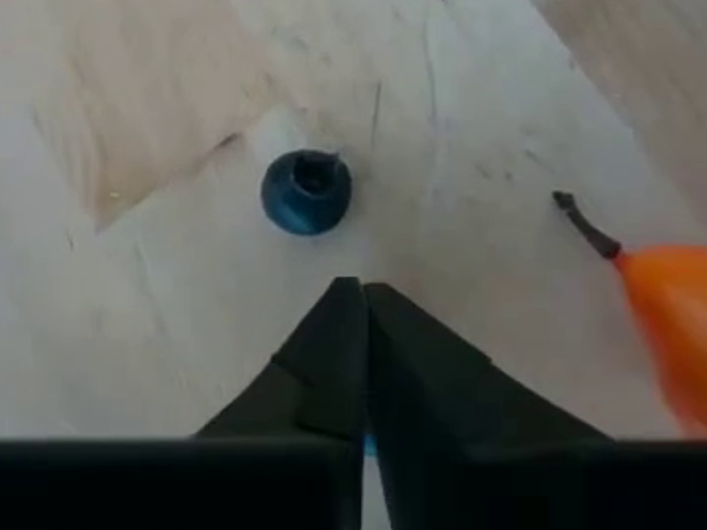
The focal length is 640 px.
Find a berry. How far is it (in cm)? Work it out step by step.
Pixel: (307, 193)
Edge pixels: (260, 193), (350, 193)
Span in the image = 350 - 260 = 90 px
Physical span: about 1.6 cm
Depth = focal length * physical span / span in the image = 640 * 1.6 / 90 = 11.4 cm
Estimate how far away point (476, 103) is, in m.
0.111
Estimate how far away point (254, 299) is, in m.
0.116
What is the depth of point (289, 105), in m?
0.117
